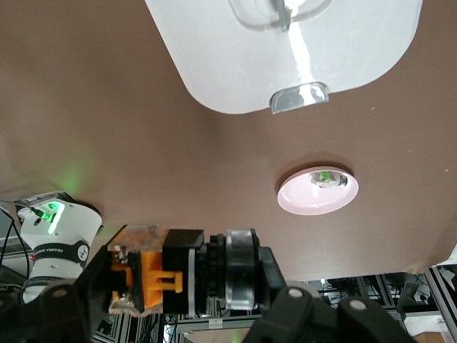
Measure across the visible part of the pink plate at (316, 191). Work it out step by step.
Actual size ≈ 18.1 cm
Edge pixels: (278, 191), (357, 191)
Apparent size = 357 - 278 = 79 px
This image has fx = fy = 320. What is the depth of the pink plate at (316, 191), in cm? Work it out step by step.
Distance from the camera = focal length × actual size / apparent size = 320 × 18.1 / 79 = 73.3 cm
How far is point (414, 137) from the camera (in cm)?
62.4
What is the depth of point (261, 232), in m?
0.92
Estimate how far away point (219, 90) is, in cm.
35.5
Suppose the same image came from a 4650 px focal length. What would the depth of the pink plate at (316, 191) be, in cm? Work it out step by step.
Distance from the camera = focal length × actual size / apparent size = 4650 × 18.1 / 79 = 1065.4 cm
